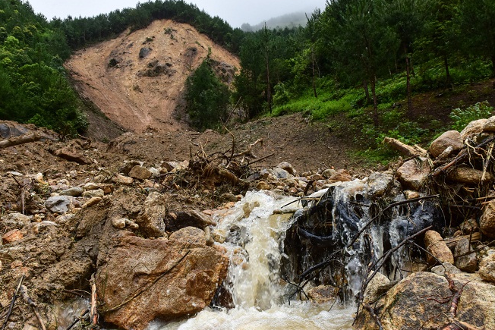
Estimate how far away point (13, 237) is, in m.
4.379
